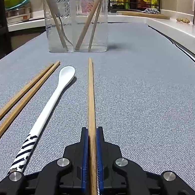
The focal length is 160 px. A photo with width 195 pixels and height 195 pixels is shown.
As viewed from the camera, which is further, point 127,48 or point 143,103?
point 127,48

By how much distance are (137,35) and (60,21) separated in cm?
27.7

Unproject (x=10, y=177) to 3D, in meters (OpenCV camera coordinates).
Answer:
(-0.043, 0.041, 0.061)

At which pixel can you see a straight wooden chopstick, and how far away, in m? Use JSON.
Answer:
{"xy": [91, 107], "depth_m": 0.163}

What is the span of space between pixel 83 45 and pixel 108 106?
0.21 meters

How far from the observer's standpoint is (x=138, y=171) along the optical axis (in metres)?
0.07

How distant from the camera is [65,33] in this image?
324mm

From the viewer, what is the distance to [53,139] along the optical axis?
0.13m

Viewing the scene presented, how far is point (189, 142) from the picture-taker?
0.389 ft

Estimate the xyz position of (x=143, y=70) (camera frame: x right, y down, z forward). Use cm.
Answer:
(7.7, -4.4, 24.5)

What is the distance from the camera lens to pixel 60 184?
6.6cm

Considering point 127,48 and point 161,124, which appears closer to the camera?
point 161,124

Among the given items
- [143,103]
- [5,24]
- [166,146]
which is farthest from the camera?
[5,24]

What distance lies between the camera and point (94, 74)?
23.5 centimetres

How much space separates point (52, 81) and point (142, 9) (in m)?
1.10

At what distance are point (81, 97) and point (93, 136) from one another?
6.6 cm

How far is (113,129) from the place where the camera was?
13.9 centimetres

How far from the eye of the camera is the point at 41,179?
6.4 cm
